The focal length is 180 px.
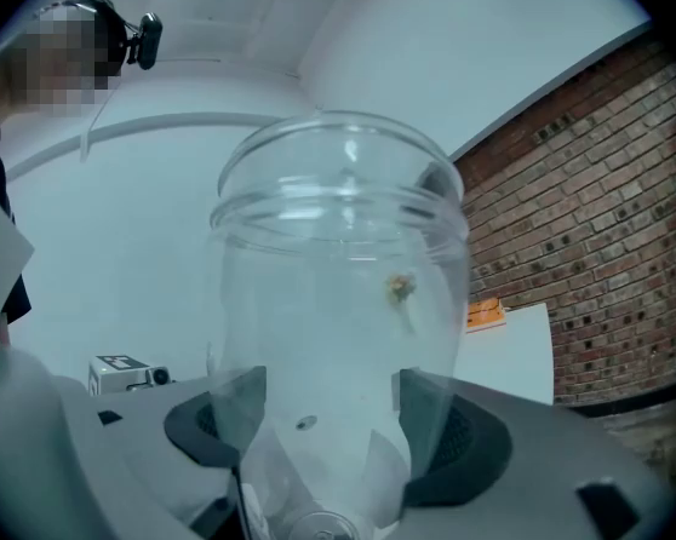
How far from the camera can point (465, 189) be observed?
71.4 centimetres

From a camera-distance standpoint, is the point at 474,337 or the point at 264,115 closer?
the point at 474,337

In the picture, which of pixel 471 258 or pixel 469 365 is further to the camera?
pixel 471 258

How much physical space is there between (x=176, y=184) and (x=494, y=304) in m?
1.267

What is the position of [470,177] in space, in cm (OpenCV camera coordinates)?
(60.4, -42.3, 67.9)

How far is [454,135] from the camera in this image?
1.874 feet

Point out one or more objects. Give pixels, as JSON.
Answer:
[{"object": "clear plastic cup", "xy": [337, 303]}]

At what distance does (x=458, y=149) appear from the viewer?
58.6 centimetres

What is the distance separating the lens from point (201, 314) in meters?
0.475

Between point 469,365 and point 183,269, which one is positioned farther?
point 183,269

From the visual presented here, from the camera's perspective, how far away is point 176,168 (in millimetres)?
565

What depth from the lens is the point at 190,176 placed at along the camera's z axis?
1.931ft

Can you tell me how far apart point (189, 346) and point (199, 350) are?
0.104ft

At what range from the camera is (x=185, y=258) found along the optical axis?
19.75 inches

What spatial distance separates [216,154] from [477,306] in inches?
49.43

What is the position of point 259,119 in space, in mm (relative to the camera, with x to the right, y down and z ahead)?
(-440, -869, 825)

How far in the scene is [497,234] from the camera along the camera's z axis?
2.133ft

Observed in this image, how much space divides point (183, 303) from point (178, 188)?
46.8 centimetres
